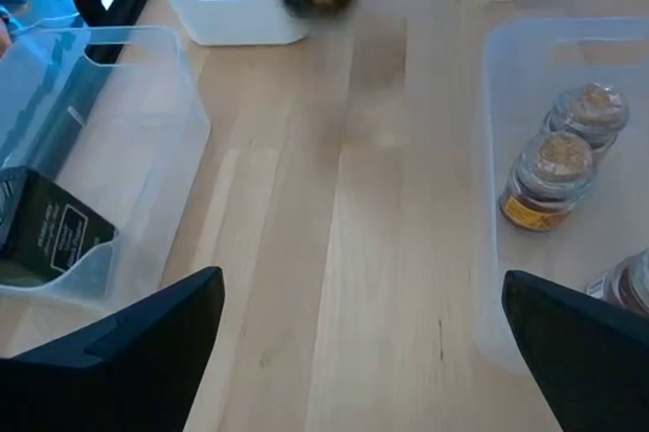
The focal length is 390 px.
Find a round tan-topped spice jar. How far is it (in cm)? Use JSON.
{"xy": [553, 169], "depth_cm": 20.1}
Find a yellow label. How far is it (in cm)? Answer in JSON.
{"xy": [526, 217], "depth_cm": 23.2}
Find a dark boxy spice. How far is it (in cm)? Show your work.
Pixel: (31, 231)
Edge pixels: (1, 282), (60, 188)
Apparent size = √((60 - 1)² + (282 - 188)²) = 111 px
Real size ≈ 6.2 cm
Distance = focal length × real size / apparent size = 390 × 6.2 / 111 = 21.8 cm
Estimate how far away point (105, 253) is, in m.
0.220
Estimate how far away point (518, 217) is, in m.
0.237
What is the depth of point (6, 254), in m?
0.200
